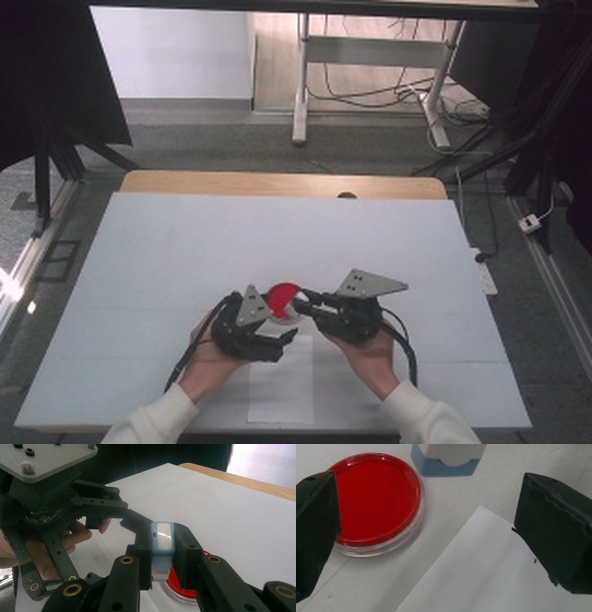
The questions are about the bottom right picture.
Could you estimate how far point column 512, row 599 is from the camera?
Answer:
The estimated depth of point column 512, row 599 from the camera is 15.1 cm.
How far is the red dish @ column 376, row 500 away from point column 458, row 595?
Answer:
The red dish @ column 376, row 500 and point column 458, row 595 are 7.9 cm apart.
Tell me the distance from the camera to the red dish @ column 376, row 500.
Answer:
The red dish @ column 376, row 500 sits 16.4 cm from the camera.
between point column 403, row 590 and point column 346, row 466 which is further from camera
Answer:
Between point column 403, row 590 and point column 346, row 466, the object deeper in the scene is point column 346, row 466.
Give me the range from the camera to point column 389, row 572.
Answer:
Point column 389, row 572 has a depth from the camera of 15.4 cm.
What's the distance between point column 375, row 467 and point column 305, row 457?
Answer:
The distance of point column 375, row 467 from point column 305, row 457 is about 7.1 cm.
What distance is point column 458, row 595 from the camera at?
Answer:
The camera is separated from point column 458, row 595 by 15.0 cm.
